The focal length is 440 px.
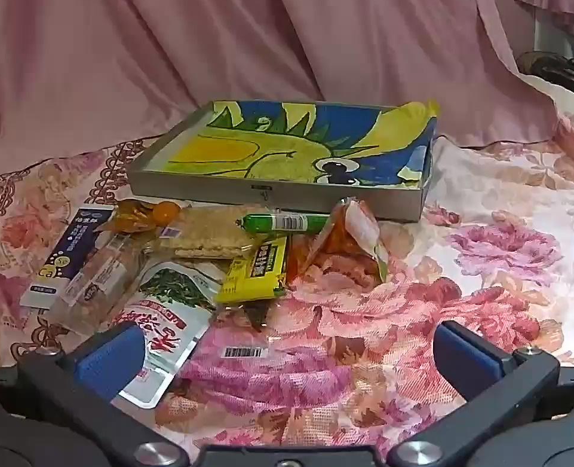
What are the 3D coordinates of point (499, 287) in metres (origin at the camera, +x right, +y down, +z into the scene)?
(0.183, 0.048, 0.354)

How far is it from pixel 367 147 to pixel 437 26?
0.861 feet

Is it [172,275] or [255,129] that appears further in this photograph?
[255,129]

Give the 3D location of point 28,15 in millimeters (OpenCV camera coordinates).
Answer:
(-453, -375, 616)

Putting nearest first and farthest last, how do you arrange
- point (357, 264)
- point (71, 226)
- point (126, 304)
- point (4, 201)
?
point (126, 304)
point (357, 264)
point (71, 226)
point (4, 201)

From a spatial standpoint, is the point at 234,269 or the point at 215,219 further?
the point at 215,219

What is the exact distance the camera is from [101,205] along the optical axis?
509mm

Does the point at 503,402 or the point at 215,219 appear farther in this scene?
the point at 215,219

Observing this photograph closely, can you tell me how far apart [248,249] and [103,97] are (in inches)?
19.60

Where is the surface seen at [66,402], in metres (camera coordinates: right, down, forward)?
(-0.039, 0.030, 0.068)

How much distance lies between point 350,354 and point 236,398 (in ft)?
0.288

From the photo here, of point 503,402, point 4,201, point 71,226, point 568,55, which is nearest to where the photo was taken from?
point 503,402

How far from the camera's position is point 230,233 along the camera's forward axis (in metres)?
0.400

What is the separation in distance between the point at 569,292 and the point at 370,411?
0.217m

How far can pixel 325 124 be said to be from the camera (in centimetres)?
64.3

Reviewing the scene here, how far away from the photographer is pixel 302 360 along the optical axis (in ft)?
1.010

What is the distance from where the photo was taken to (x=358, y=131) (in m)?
0.624

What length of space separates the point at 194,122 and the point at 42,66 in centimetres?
31.5

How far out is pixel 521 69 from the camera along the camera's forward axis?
0.747 metres

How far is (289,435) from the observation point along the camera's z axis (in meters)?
0.260

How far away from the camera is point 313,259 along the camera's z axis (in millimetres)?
404

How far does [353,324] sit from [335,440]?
0.105 meters

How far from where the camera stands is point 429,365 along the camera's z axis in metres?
0.301
